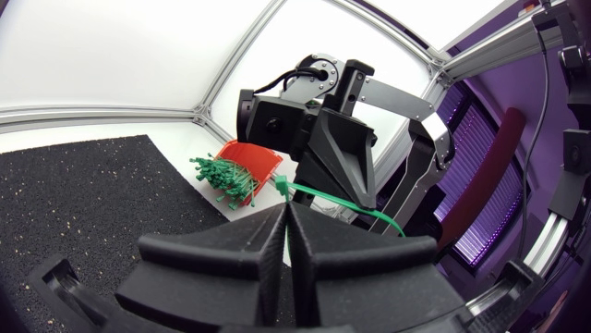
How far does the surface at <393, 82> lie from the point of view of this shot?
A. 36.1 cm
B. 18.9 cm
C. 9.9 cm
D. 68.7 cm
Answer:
D
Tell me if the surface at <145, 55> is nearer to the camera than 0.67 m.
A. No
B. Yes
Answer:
B
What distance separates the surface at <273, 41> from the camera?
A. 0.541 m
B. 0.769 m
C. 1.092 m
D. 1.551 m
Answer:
B
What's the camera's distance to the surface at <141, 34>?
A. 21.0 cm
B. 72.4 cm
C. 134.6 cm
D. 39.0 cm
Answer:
D
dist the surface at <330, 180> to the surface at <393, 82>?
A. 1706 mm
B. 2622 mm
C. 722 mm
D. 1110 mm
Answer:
C
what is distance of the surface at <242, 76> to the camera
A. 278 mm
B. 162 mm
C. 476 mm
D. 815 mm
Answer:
D
